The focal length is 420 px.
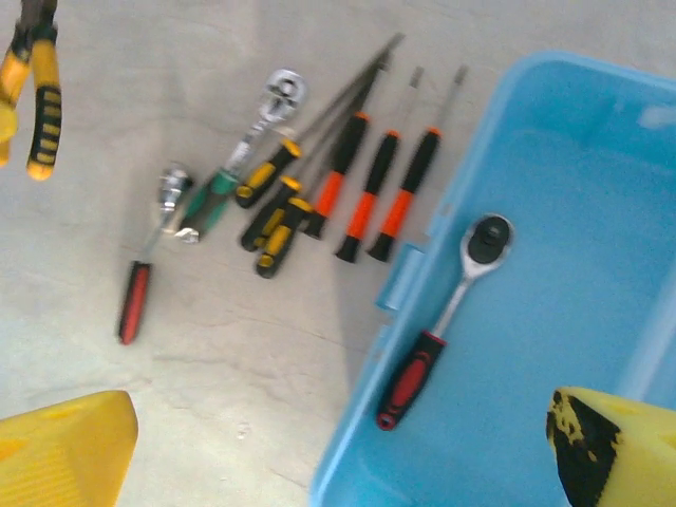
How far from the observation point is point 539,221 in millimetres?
258

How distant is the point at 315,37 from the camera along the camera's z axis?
32.3 centimetres

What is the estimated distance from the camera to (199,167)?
1.105 ft

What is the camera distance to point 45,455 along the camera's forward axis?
6.7cm

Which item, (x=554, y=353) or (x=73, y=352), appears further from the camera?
(x=73, y=352)

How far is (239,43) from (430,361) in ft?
0.954

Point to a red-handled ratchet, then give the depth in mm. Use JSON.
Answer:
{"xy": [444, 317], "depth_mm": 264}

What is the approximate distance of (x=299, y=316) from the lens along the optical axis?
0.297m

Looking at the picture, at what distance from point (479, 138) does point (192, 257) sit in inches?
8.97

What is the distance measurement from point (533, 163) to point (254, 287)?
21.0 cm

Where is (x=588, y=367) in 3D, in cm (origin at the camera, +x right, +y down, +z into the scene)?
(15.0, 6.6, 24.1)

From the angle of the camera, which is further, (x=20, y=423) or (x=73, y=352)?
(x=73, y=352)

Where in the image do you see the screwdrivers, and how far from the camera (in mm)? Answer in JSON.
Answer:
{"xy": [372, 184], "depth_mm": 284}

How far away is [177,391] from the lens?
0.316 metres

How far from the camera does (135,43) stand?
0.374 m

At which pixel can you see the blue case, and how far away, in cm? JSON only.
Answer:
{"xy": [570, 160], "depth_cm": 25.7}

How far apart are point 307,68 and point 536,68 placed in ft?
0.576

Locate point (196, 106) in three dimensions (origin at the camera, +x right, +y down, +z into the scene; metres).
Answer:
(-0.114, -0.124, 0.346)

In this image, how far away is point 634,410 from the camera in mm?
77

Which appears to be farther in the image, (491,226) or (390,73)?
(390,73)
